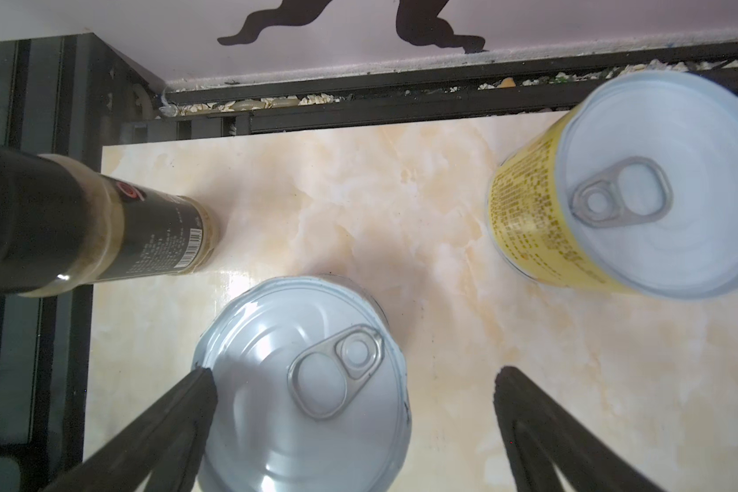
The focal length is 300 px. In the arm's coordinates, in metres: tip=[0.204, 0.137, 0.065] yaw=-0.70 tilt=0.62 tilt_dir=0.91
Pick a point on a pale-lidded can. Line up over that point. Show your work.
Pale-lidded can: pixel (631, 202)
Where the gripper would land: (349, 387)
Gap right in the picture: about 0.097 m
Gap up in the picture: about 0.056 m
Picture right, in the arm's axes = (cos(yaw), sin(yaw)) = (cos(-0.70), sin(-0.70)) = (0.765, -0.644)
Picture up, in the arm's axes = (-sin(yaw), cos(yaw)) = (0.644, 0.765)
Move = gap right * picture right + gap up * picture up = 0.097 * (0.765, -0.644) + 0.056 * (0.644, 0.765) = (0.110, -0.020) m
Goal = tip + move = (0.204, 0.137) + (0.110, -0.020) = (0.314, 0.117) m
Distance to move = sqrt(0.110^2 + (-0.020)^2) = 0.112 m
Lined up before the move (within 0.02 m)? 0.112 >= 0.02, so no
